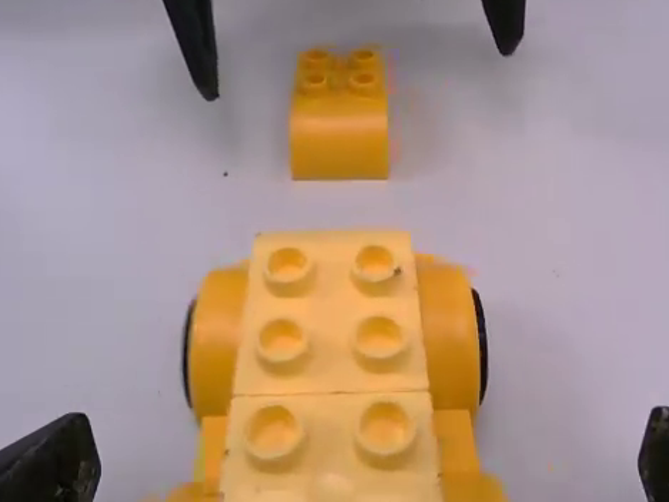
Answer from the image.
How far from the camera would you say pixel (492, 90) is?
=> roughly 21.6 centimeters
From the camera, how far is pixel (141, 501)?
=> roughly 11.6 centimeters
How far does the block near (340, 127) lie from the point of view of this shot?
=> roughly 17.5 centimeters
